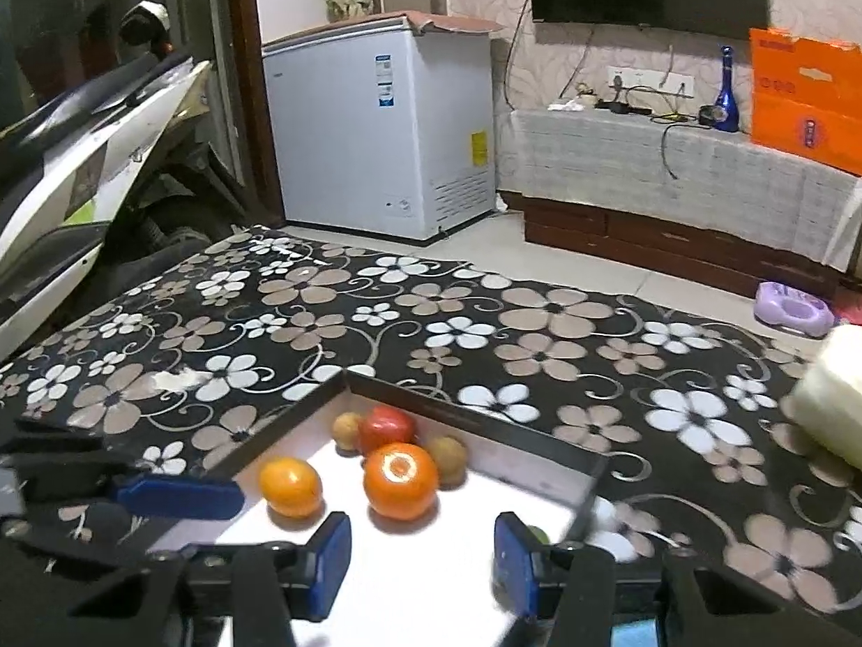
Weighing the scooter against the yellow-orange fruit seen at [291, 488] for camera distance, the nearer is the yellow-orange fruit.
The direct distance between the scooter seen at [66, 176] and the red fruit seen at [389, 429] works out to 100.4 centimetres.
The yellow-orange fruit seen at [291, 488] is approximately 3.3 centimetres in width.
The range from the camera to the black-rimmed white tray is 28.4 centimetres.
